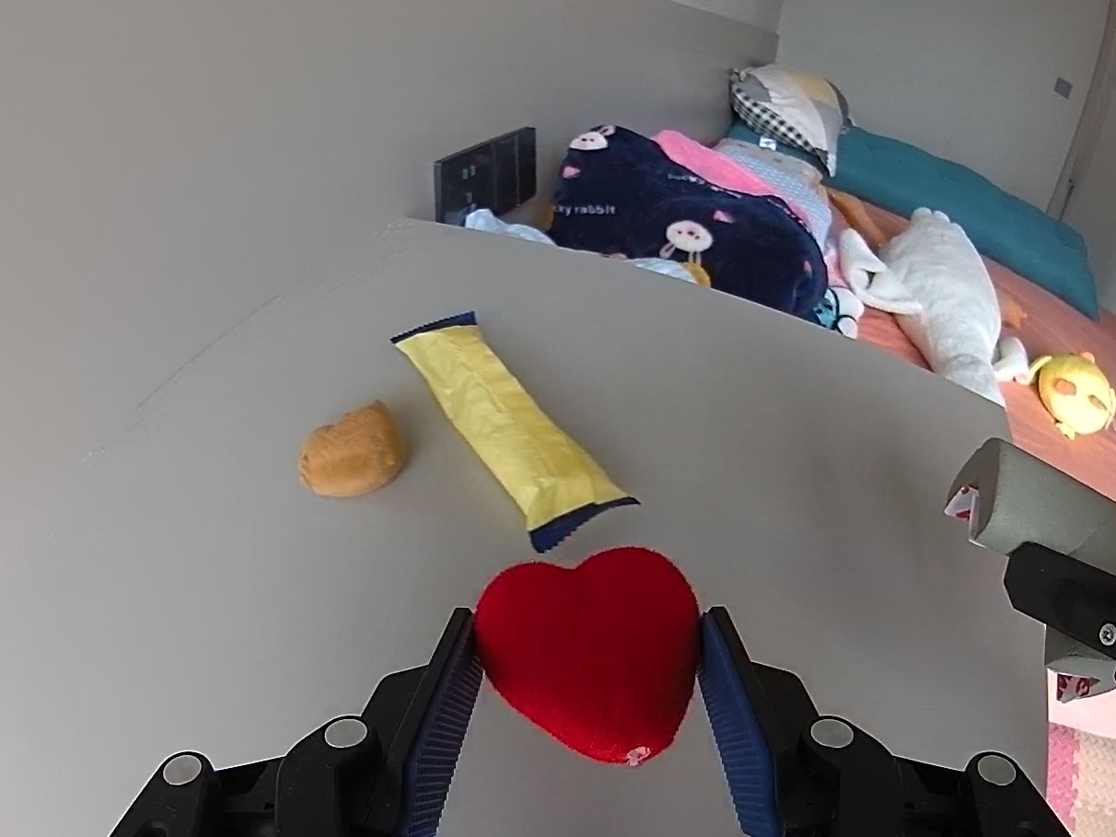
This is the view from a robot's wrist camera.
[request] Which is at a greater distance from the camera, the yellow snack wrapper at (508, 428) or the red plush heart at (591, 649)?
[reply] The more distant is the yellow snack wrapper.
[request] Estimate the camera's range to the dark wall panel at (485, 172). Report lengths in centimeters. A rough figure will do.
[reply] Roughly 48 cm.
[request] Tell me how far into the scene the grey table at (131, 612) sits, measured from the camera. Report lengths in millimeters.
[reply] Maybe 175 mm.
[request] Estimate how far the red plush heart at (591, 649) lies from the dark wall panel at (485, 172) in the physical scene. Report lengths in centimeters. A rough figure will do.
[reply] Somewhere around 52 cm.
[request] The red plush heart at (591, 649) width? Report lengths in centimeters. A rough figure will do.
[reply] 4 cm
